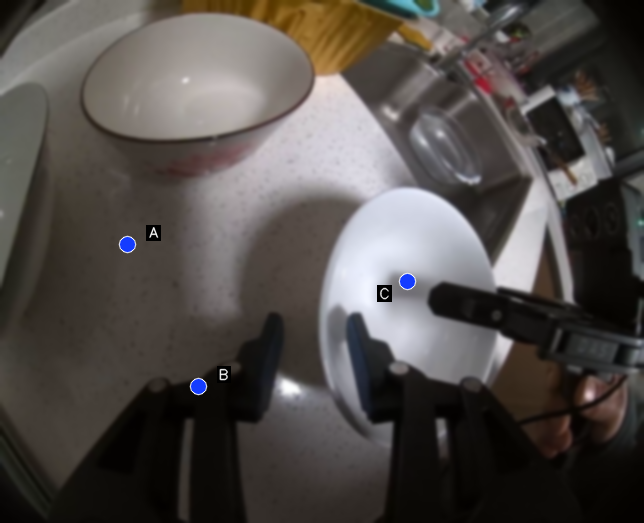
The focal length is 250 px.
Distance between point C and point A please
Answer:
7.3 inches.
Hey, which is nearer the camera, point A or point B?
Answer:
Point B.
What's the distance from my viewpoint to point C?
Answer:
6.2 inches.
